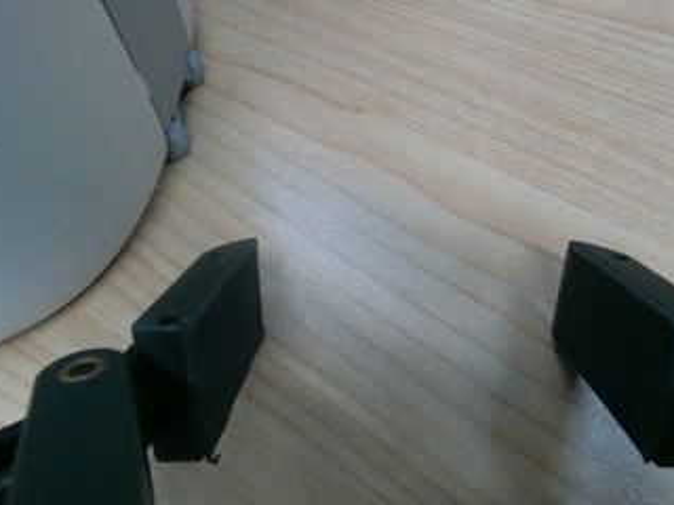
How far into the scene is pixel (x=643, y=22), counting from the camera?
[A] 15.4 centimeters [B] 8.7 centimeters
[A]
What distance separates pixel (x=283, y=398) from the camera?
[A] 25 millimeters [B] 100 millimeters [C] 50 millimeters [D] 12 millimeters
[B]
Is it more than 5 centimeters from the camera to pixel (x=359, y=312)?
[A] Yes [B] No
[A]
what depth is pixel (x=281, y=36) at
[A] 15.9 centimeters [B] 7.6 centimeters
[A]
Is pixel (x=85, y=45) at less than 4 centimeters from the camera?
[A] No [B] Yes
[A]
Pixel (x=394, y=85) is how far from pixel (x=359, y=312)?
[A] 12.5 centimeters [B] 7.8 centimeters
[B]
